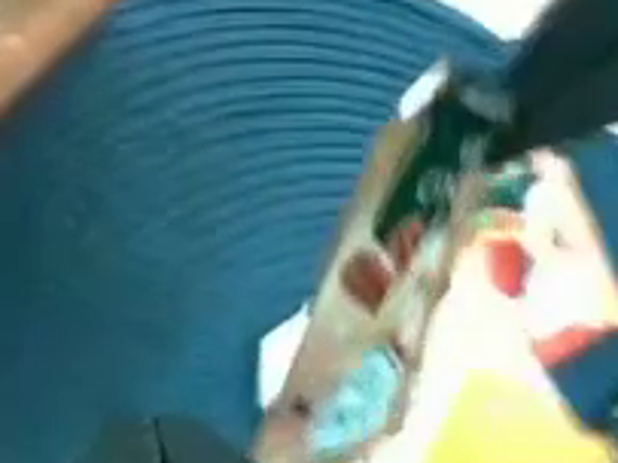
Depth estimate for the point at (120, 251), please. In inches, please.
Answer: 9.3 inches
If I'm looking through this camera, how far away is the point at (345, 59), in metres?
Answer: 0.298 metres
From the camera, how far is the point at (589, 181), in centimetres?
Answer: 35.4 centimetres
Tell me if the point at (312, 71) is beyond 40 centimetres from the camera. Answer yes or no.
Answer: No
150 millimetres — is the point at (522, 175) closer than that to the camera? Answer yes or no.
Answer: No
